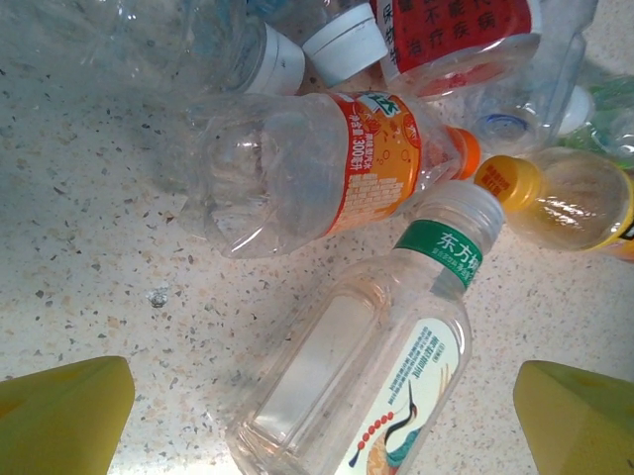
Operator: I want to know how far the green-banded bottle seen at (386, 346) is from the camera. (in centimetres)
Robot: 14.5
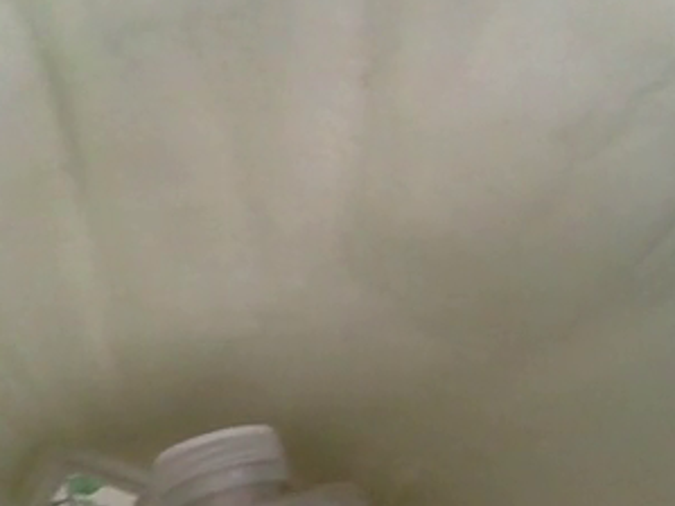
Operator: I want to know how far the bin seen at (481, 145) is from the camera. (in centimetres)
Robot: 15.5
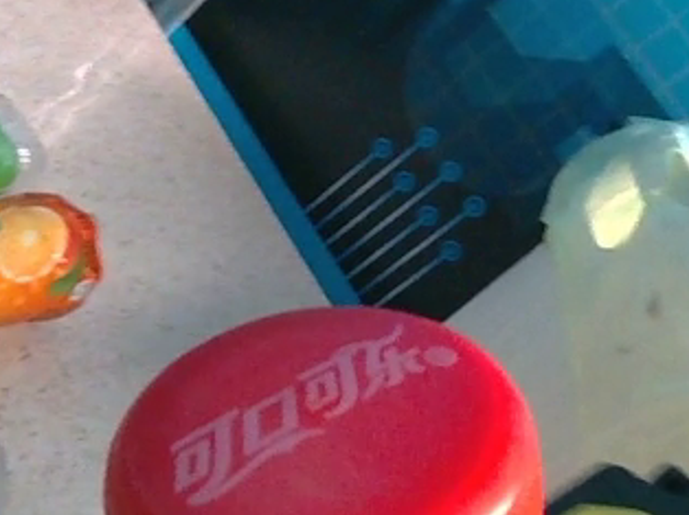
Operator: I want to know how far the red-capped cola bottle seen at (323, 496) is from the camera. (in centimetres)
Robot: 5.5
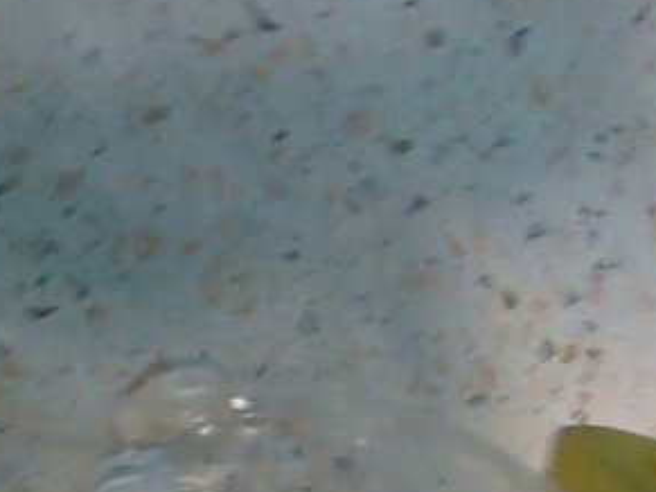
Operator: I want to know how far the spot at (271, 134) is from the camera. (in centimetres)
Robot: 10.5
